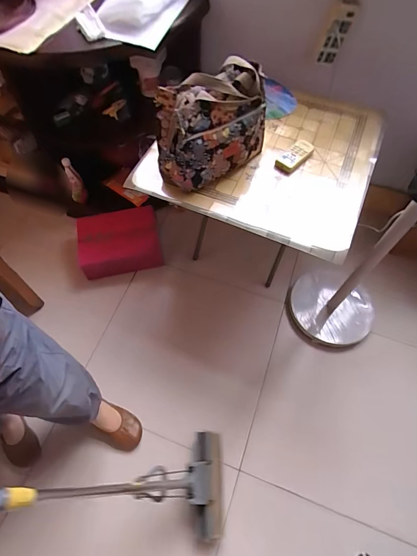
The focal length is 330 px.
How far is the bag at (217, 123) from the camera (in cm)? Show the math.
Edge pixels: (197, 72), (197, 190)
Physical size ≈ 29.3 cm
Size in pixels = 190 - 72 = 118 px
Distance from the camera = focal length × physical size / size in pixels = 330 × 29.3 / 118 = 81.9 cm
